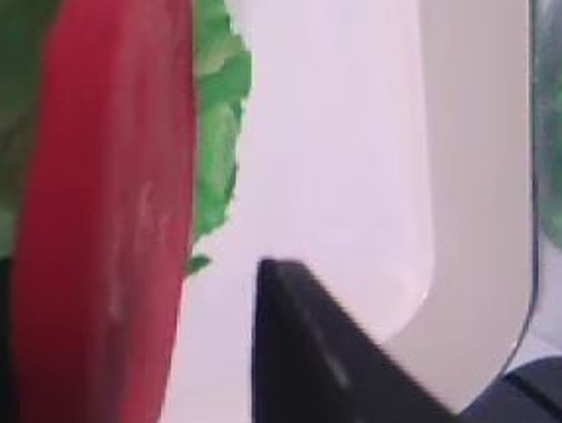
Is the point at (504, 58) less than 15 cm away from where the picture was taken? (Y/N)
N
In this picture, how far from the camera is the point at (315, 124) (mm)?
210
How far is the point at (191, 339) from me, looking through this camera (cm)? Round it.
22
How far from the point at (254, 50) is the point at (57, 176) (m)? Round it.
0.11
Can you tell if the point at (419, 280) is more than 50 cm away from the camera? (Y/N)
N
